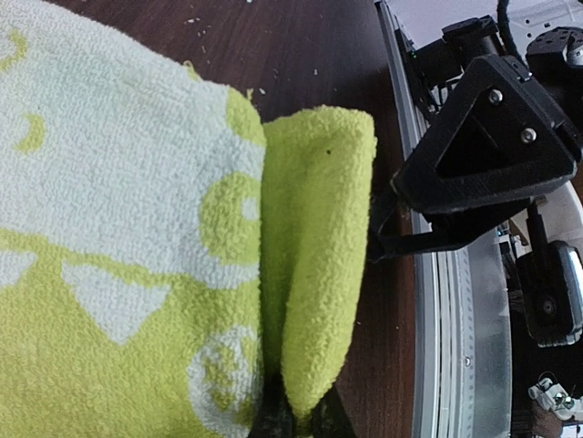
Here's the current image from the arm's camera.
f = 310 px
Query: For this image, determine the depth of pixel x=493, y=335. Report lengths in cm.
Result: 41.3 centimeters
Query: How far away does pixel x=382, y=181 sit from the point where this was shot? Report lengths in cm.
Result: 21.2 centimeters
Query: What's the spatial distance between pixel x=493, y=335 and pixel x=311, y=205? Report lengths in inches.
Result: 19.1 inches
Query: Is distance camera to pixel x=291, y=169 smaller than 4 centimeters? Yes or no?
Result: no
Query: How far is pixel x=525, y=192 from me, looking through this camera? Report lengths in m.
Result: 0.098 meters
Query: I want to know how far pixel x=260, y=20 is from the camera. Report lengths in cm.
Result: 15.7 centimeters
